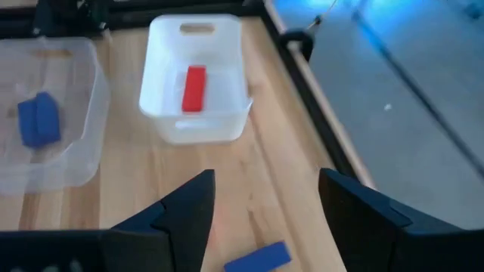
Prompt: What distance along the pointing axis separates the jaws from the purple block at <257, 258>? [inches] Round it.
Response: 5 in

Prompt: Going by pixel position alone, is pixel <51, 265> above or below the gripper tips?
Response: below

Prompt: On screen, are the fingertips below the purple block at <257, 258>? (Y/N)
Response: N

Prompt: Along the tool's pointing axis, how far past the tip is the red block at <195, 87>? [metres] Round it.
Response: 0.31 m

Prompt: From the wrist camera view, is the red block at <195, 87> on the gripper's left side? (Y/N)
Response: Y

